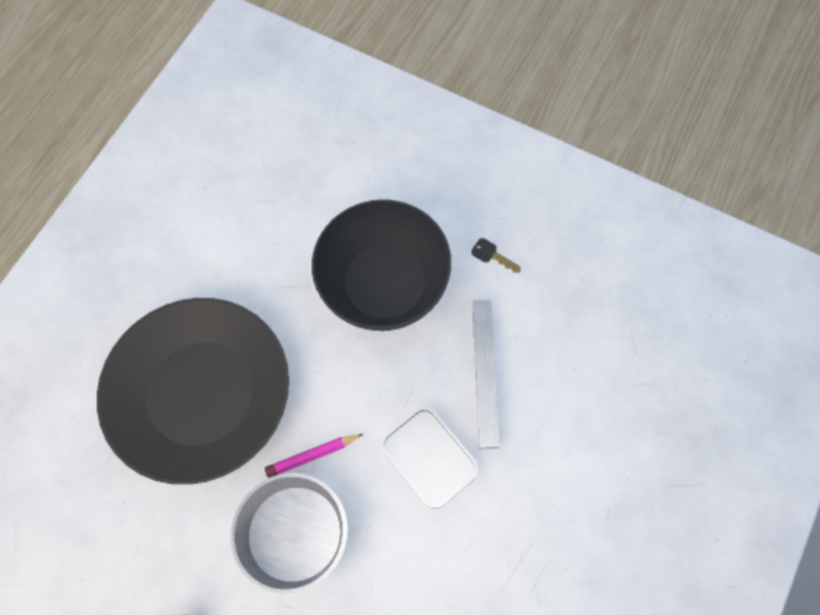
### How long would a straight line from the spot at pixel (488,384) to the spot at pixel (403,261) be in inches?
approx. 5.5 inches

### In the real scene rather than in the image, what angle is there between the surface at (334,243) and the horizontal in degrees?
approx. 64°

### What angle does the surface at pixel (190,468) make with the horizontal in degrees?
approx. 33°

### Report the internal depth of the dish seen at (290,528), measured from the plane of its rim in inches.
approx. 1.0 inches

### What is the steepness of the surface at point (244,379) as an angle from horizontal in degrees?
approx. 1°

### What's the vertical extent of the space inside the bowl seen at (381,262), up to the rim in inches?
approx. 1.7 inches

